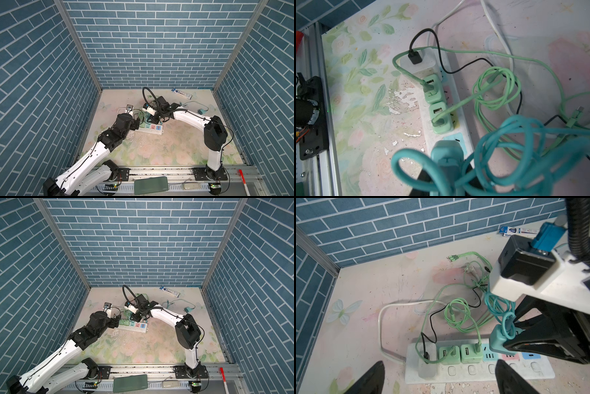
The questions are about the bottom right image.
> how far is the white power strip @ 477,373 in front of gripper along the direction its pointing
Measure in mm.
That'd be 98 millimetres.
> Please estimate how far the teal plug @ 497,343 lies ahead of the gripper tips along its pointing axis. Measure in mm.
Around 75 millimetres to go.
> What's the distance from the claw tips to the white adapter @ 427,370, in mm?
Estimated at 146 millimetres.
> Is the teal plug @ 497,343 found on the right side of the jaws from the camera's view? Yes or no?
Yes
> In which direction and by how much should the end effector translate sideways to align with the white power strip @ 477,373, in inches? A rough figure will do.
It comes to 3 inches right.
